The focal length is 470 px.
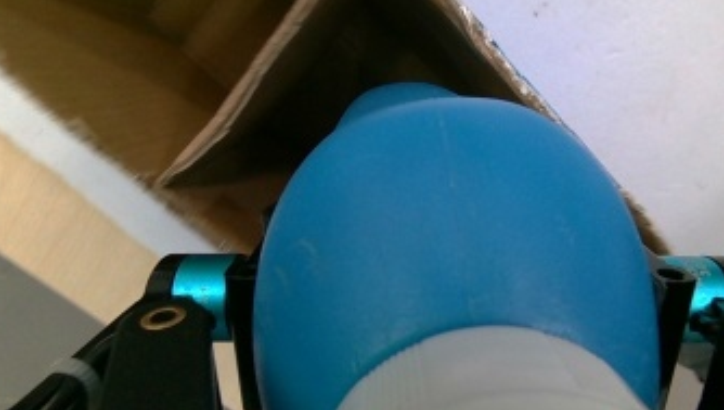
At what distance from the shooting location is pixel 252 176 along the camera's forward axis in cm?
21.5

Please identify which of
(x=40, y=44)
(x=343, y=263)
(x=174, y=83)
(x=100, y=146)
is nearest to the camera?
(x=343, y=263)

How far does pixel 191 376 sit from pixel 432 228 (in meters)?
0.039

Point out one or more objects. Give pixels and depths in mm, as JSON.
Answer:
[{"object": "bottle", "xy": [447, 231], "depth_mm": 71}]

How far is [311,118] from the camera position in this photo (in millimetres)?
300

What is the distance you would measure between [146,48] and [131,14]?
0.039 meters

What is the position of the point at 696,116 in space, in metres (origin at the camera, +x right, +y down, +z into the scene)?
(0.215, -0.057, 0.287)

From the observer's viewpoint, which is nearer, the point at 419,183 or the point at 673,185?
the point at 419,183

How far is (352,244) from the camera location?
0.073 m

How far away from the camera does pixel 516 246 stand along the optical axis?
0.070 metres

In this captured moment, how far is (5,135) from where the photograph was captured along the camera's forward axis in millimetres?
328

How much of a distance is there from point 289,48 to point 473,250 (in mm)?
105

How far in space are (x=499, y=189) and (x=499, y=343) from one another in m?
0.026

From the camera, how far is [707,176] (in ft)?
0.973

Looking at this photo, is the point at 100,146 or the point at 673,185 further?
the point at 673,185

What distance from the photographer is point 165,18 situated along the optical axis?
290 mm

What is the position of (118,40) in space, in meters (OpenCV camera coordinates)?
(-0.109, -0.074, 0.223)

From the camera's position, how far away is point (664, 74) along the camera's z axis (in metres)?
0.282
